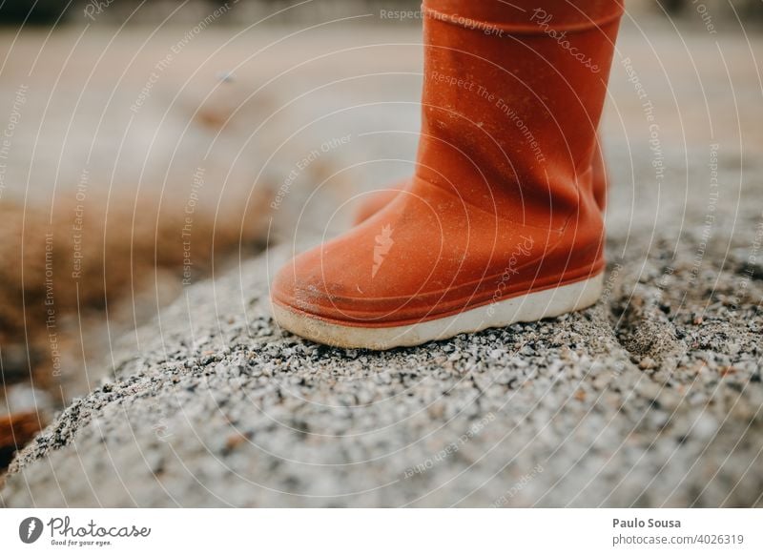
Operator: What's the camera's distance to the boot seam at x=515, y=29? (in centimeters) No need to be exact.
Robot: 42 cm
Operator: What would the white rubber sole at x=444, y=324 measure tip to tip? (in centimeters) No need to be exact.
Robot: 18 cm
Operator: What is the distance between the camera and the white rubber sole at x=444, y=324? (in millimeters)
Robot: 459 mm
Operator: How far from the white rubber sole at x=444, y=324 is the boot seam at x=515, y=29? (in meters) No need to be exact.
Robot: 0.16 m
